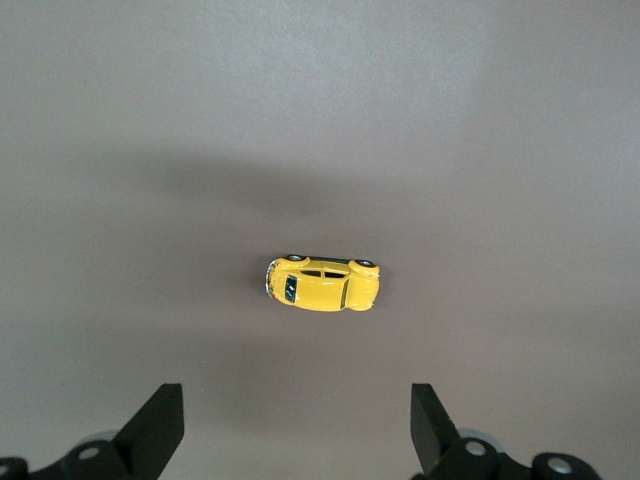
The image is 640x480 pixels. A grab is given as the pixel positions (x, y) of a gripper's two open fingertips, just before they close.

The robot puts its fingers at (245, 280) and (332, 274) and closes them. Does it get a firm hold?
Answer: No

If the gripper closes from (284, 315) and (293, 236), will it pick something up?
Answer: Yes

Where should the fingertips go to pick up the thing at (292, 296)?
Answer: [[303, 315], [341, 243]]

